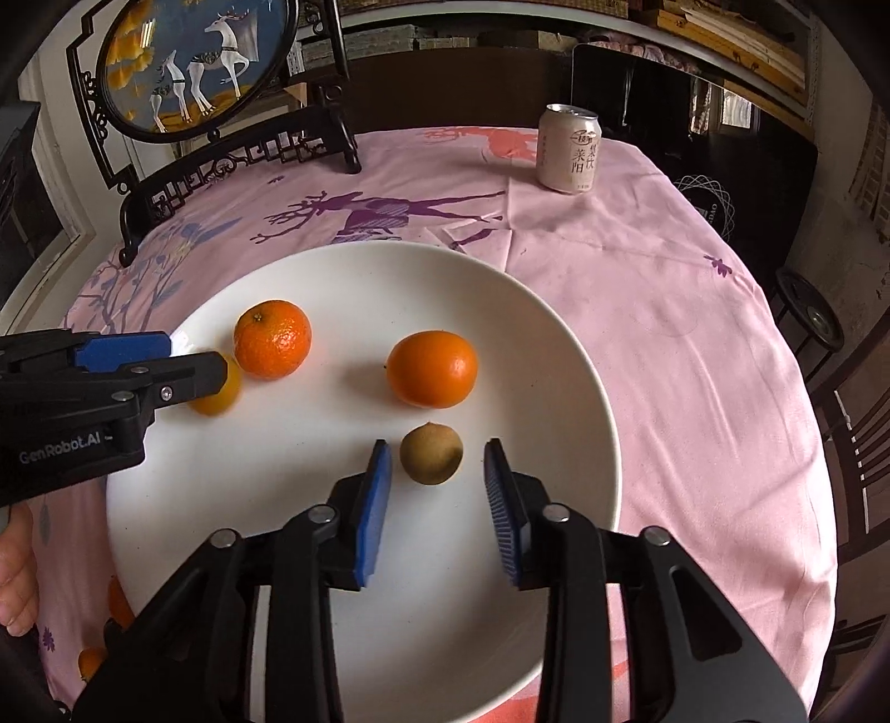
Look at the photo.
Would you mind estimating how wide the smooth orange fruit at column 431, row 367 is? 0.040 metres
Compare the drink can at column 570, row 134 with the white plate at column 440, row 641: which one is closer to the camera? The white plate
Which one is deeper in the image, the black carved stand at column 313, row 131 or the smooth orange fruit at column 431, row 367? The black carved stand
